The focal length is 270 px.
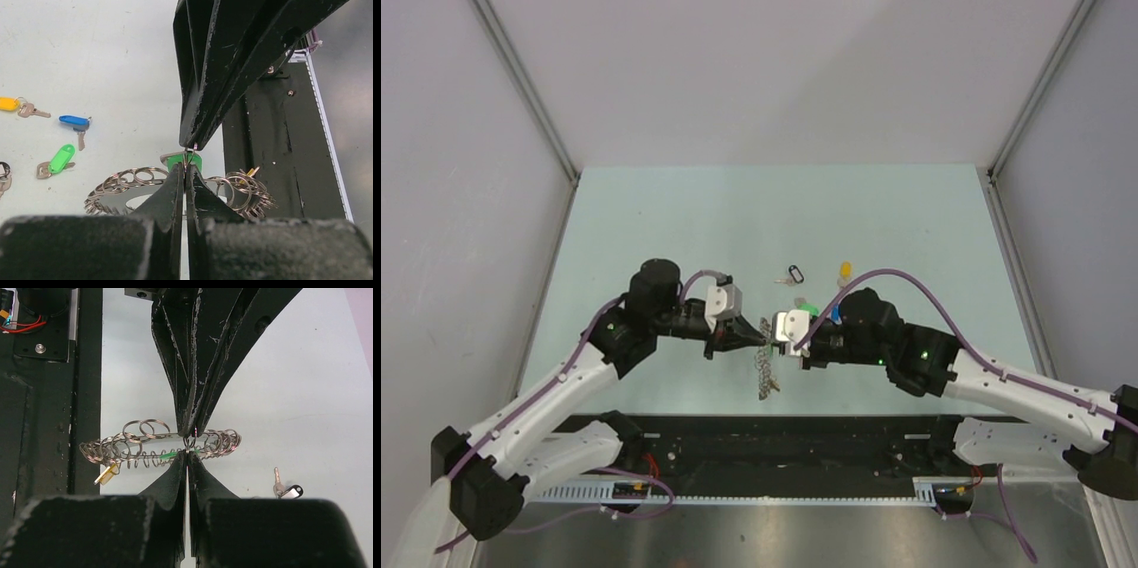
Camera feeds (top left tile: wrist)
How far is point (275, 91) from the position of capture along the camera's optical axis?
0.446 meters

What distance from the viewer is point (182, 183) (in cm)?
11.6

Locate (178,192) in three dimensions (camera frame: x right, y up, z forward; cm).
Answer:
(-0.3, -2.1, 10.4)

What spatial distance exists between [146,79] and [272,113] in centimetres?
21.8

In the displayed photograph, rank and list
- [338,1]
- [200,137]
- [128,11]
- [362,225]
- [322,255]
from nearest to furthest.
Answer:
[322,255]
[338,1]
[200,137]
[362,225]
[128,11]

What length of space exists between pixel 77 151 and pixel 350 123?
431mm

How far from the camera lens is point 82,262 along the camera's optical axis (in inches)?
1.24

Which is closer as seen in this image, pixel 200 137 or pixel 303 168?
pixel 200 137

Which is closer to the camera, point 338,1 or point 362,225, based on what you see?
point 338,1

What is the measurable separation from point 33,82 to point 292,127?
435mm

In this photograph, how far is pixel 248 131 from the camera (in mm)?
417

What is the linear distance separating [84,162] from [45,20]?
12.59 inches

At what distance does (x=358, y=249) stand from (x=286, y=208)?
14.07 inches

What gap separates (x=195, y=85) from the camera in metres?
0.142

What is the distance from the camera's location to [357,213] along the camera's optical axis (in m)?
0.360

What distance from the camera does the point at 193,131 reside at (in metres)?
0.145

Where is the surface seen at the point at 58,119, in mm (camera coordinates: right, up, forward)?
(-201, 31, 415)

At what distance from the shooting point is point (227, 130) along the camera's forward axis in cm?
42.2

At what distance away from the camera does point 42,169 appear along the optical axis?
37.7 centimetres

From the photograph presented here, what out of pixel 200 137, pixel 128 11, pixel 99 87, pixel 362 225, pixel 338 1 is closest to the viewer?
pixel 338 1

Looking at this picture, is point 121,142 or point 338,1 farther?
point 121,142

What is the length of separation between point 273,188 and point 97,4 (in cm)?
48.6

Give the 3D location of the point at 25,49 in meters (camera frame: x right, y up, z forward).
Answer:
(-0.293, 0.166, 0.478)
